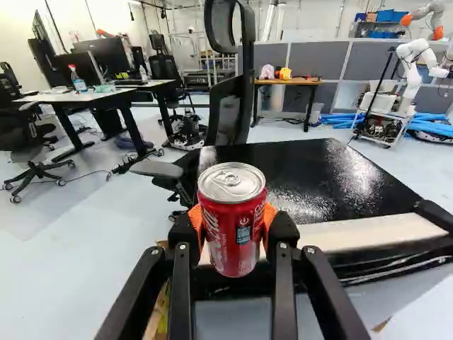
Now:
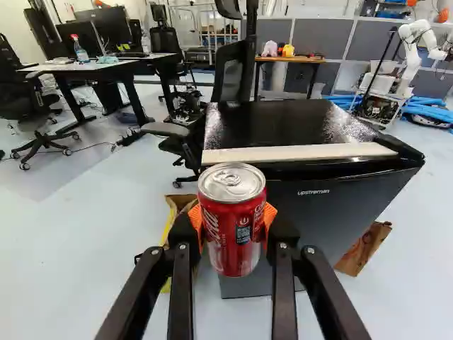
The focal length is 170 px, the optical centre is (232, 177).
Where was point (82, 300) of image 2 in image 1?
out of view
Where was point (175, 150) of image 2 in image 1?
[169, 188]
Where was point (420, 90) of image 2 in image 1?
[423, 106]
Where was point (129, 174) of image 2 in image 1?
[123, 206]
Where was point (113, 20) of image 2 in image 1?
[111, 51]
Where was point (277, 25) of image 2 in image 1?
[273, 49]
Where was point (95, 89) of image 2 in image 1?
[94, 115]
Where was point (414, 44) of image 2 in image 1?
[413, 63]
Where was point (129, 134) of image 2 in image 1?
[126, 161]
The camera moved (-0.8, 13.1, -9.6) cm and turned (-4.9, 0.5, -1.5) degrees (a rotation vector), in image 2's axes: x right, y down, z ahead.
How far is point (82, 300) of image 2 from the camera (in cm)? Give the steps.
Match in image 1: out of view, so can't triangulate
Estimated depth: about 83.9 cm
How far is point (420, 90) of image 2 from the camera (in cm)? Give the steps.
Match in image 1: (423, 106)
Lens distortion: too large to triangulate
Estimated depth: about 260.6 cm
